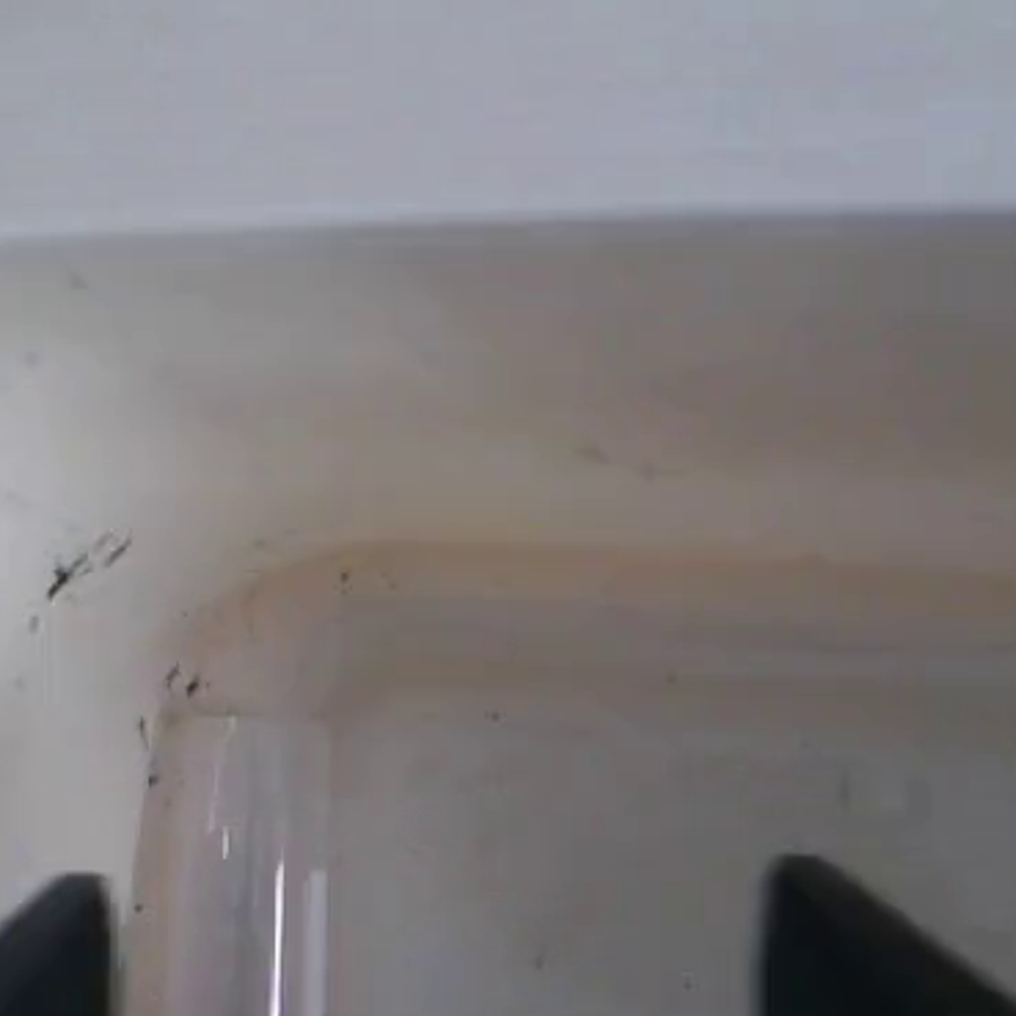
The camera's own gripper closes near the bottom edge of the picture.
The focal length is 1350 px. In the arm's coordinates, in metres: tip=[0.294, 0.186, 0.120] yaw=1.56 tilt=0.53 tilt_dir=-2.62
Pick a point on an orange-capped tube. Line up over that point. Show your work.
Orange-capped tube: pixel (232, 995)
Where the gripper would land: (617, 854)
Offset right in the picture ≈ -0.069 m
Offset up in the picture ≈ -0.028 m
Picture right, in the arm's axes = (cos(yaw), sin(yaw)) = (cos(1.56), sin(1.56)) = (0.011, 1.000)
Picture up, in the arm's axes = (-sin(yaw), cos(yaw)) = (-1.000, 0.011)
Move = offset right × picture right + offset up × picture up = -0.069 × (0.011, 1.000) + (-0.028) × (-1.000, 0.011) = (0.027, -0.069) m
Target = tip + move = (0.294, 0.186) + (0.027, -0.069) = (0.321, 0.117) m
Distance to move = √(0.027² + (-0.069)²) = 0.074 m
Lined up before the move (within 0.02 m)? 0.074 ≥ 0.02, so no
